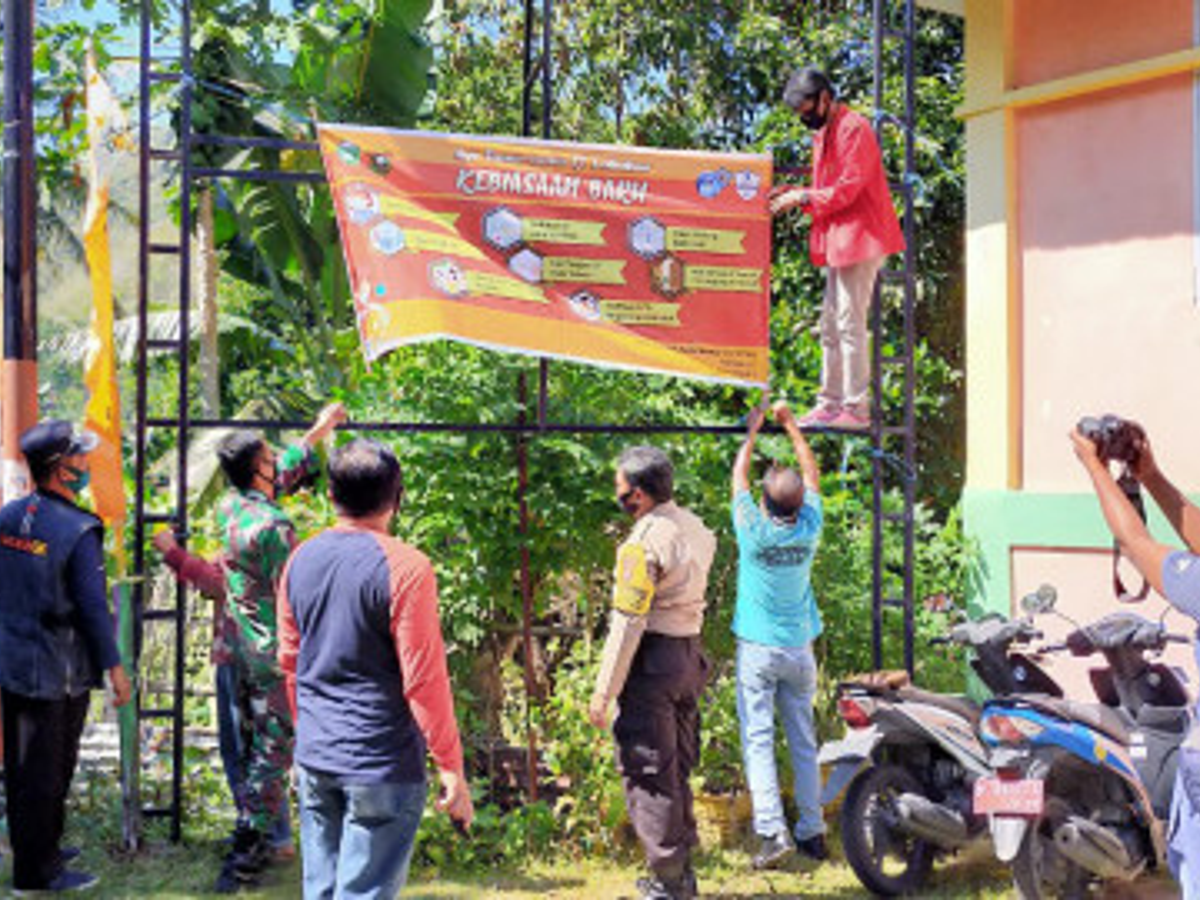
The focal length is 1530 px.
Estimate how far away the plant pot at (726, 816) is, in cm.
676.2
